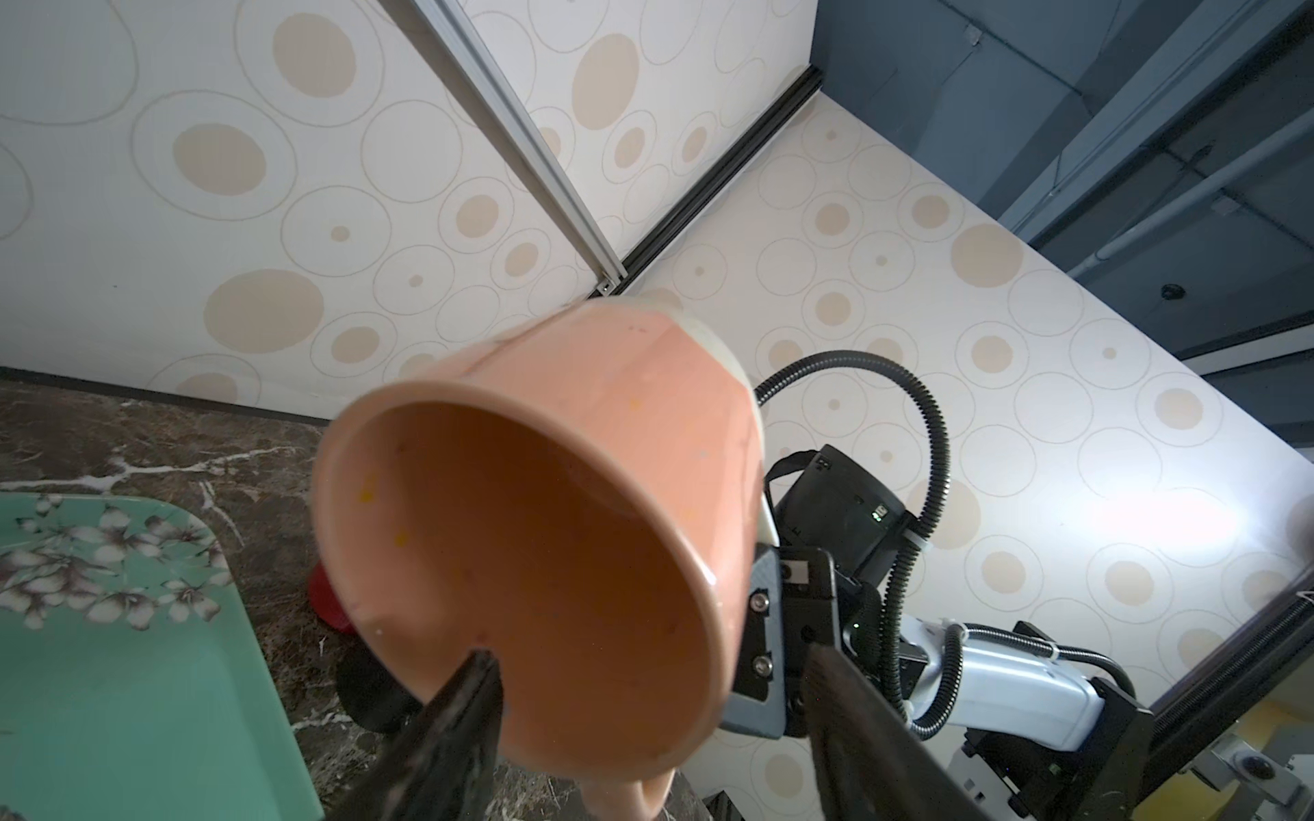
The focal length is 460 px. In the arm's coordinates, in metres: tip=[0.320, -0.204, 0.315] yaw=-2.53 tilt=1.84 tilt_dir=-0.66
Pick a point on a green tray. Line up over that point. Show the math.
Green tray: pixel (144, 722)
Where the gripper would land: (566, 758)
Error right in the image ≈ -0.109 m
Error up in the image ≈ 0.167 m
Image right, in the arm's axes = (cos(yaw), sin(yaw)) = (cos(-2.53), sin(-2.53)) = (-0.819, -0.574)
Image up, in the arm's axes = (-sin(yaw), cos(yaw)) = (0.574, -0.819)
Move = error right * image right + error up * image up = -0.109 * (-0.819, -0.574) + 0.167 * (0.574, -0.819) = (0.185, -0.074) m
Goal = tip + move = (0.320, -0.204) + (0.185, -0.074) = (0.505, -0.278) m
Length of the move = sqrt(0.185^2 + (-0.074)^2) = 0.199 m
Lined up already (within 0.02 m)? 0.199 >= 0.02, so no
